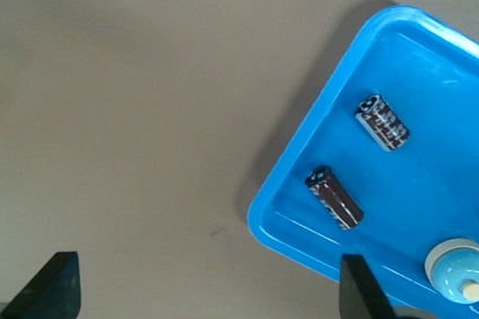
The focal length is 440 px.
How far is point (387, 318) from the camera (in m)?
0.114
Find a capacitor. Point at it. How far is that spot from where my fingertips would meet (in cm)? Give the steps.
Where the fingertips would meet: at (209, 277), depth: about 16.4 cm
Capacitor: at (323, 185), depth: about 41.7 cm
Ahead = object depth - fingertip depth = 41.7 - 16.4 = 25.3 cm
Right of the fingertips: about 9.1 cm
Down from the fingertips: about 0.8 cm
Total distance = sqrt(ahead^2 + right^2 + down^2) = sqrt(25.3^2 + 9.1^2 + 0.8^2) = 26.9 cm
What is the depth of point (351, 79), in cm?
41.2
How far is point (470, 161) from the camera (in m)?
0.429
